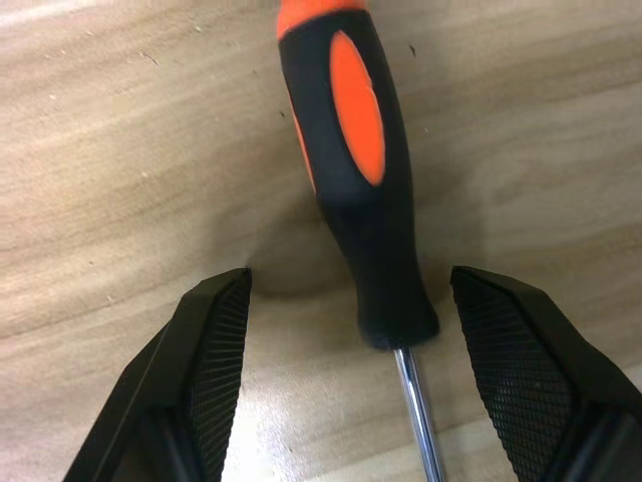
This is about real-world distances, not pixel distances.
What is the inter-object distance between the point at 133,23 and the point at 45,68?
0.026 m

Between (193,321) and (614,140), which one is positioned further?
(614,140)

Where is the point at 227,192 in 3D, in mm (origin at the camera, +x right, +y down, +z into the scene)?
(-24, -13, 103)

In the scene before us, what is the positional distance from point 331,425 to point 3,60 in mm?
128

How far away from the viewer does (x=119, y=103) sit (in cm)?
10.2

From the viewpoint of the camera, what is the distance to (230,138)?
0.102 metres

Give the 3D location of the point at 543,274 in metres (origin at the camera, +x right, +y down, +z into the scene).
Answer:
(0.060, 0.009, 0.104)

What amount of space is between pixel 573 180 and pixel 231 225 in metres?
0.092

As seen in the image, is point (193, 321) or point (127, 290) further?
point (127, 290)

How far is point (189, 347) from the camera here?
6.5 cm

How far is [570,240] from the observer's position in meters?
0.104

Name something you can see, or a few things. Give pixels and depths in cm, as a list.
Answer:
- thin metal shaft (418, 421): 10.0 cm
- screwdriver (350, 171): 8.5 cm

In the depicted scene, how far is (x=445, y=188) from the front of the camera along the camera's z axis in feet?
0.333

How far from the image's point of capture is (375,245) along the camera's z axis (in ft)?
0.290

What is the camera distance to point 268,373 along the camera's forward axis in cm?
10.3

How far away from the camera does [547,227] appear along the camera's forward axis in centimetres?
10.4

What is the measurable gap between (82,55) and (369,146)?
0.260 ft
